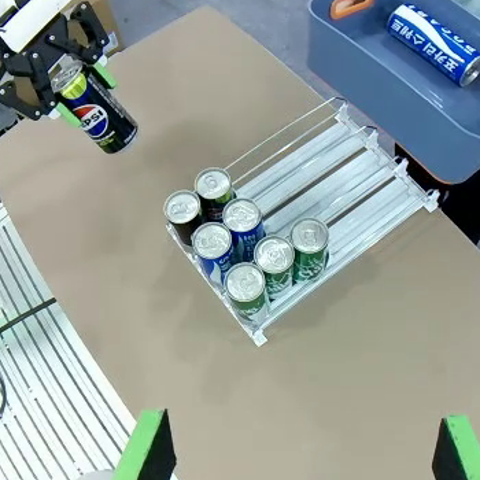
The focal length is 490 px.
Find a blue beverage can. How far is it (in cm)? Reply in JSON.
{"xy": [211, 240], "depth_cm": 63.4}
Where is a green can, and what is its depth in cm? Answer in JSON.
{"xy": [246, 281], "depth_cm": 61.8}
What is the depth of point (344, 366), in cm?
72.3
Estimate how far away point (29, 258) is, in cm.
92.3
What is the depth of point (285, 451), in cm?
68.7
